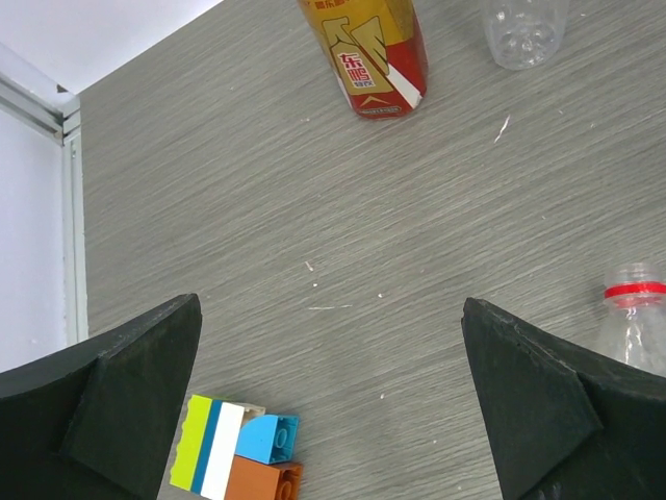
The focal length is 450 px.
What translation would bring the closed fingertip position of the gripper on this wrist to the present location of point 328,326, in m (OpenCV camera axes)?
(-0.002, 0.041, 0.200)

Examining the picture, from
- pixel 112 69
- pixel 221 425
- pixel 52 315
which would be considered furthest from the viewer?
pixel 112 69

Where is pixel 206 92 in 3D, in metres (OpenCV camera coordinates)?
(-0.139, -0.173, 0.495)

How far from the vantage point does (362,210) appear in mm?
371

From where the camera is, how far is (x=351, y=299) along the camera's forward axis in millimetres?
349

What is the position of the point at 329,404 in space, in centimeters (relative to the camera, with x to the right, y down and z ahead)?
(-0.3, 11.3, 32.9)

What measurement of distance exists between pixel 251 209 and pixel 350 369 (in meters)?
0.17

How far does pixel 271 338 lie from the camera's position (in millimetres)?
366

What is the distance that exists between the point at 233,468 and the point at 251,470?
1.4cm

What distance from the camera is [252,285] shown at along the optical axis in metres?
0.39

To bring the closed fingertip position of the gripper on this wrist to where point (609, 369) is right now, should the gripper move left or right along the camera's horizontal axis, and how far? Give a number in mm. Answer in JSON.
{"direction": "right", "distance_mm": 54}

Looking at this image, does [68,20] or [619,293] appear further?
[68,20]

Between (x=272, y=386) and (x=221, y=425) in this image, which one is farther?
(x=272, y=386)

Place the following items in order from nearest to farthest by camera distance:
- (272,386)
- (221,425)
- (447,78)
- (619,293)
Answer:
(619,293) < (221,425) < (272,386) < (447,78)

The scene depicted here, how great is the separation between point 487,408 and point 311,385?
0.23m

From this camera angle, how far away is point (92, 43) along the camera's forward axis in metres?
0.56

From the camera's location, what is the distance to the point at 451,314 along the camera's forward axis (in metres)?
0.32

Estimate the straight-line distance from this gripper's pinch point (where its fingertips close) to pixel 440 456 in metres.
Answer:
0.20

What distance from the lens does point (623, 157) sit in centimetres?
30.4

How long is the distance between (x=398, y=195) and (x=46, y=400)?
31.5 cm

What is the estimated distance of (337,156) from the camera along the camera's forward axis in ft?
1.31

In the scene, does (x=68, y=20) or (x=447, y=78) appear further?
(x=68, y=20)

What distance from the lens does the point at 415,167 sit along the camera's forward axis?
364mm

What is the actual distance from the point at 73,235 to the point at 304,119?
0.975 ft

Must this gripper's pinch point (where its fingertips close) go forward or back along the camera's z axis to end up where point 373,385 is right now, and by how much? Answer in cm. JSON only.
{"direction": "forward", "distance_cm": 17.2}

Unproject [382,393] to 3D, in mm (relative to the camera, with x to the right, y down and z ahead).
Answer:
(35, 101, 317)

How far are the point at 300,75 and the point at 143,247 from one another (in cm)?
23.4
